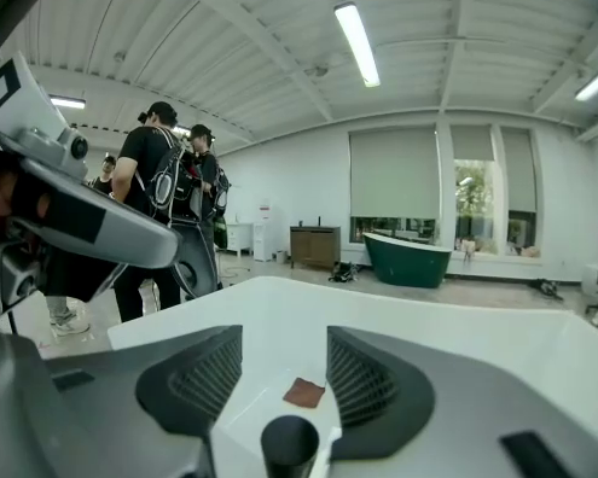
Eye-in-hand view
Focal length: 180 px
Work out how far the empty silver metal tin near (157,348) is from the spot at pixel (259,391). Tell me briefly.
I don't see the empty silver metal tin anywhere in the frame.
